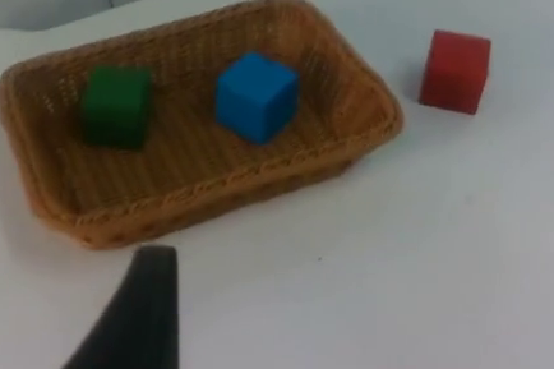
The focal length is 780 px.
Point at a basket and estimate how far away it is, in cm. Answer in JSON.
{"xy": [185, 203], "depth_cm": 54.3}
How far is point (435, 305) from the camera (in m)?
0.550
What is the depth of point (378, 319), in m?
0.544
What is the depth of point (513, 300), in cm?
55.2
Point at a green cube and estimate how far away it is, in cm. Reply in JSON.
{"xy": [118, 105], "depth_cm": 61.9}
